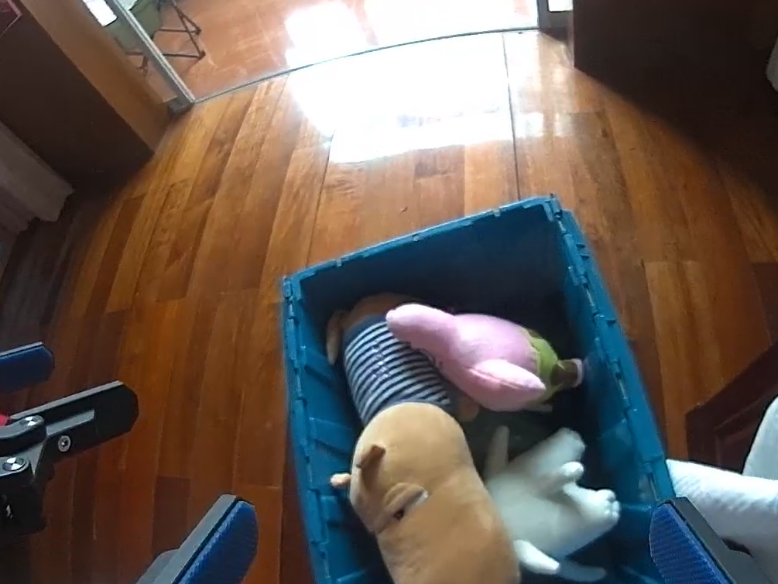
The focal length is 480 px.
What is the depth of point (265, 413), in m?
0.933
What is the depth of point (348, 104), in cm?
121.6
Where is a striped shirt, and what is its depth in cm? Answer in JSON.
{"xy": [395, 368], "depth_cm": 63.3}
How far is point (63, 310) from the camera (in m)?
1.211
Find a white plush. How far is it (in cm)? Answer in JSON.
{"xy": [556, 489], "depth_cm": 57.9}
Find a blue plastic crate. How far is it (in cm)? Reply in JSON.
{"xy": [310, 474], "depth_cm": 55.3}
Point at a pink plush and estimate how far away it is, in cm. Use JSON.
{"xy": [457, 350], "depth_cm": 61.1}
